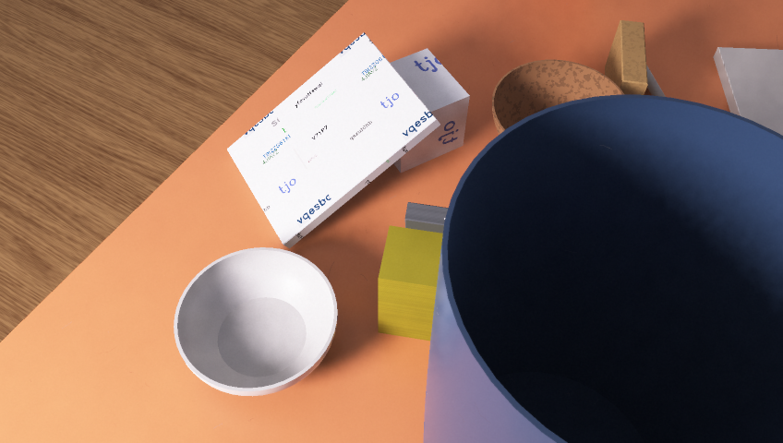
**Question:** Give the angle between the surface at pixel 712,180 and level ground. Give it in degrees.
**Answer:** 90

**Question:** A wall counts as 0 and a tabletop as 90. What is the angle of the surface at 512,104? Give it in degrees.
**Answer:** 25

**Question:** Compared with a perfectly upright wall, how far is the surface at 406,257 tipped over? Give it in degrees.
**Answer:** 90

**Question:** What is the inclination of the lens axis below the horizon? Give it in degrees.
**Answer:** 54

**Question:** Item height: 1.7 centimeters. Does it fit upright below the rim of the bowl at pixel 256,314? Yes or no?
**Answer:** Yes.

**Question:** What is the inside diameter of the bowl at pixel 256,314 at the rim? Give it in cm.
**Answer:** 8.5

